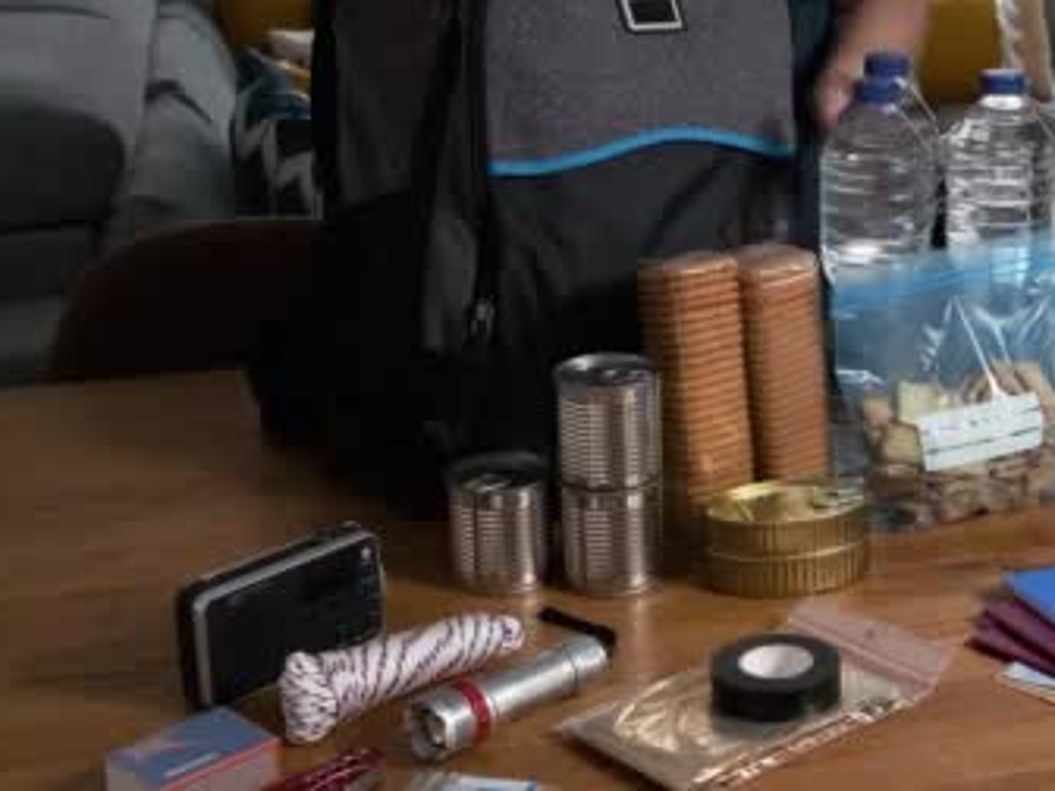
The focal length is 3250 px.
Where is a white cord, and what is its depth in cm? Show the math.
Position in the image: (387, 670)
Edges: (281, 707), (522, 623)
Apparent size = sqrt((522 - 281)^2 + (707 - 623)^2) = 255 px
True size: about 13.8 cm
Distance from the camera = focal length * true size / apparent size = 3250 * 13.8 / 255 = 175.9 cm
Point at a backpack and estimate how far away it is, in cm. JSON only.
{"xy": [522, 136], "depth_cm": 191.1}
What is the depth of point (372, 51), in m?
1.979
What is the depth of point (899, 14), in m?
2.304
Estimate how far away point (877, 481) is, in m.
1.959
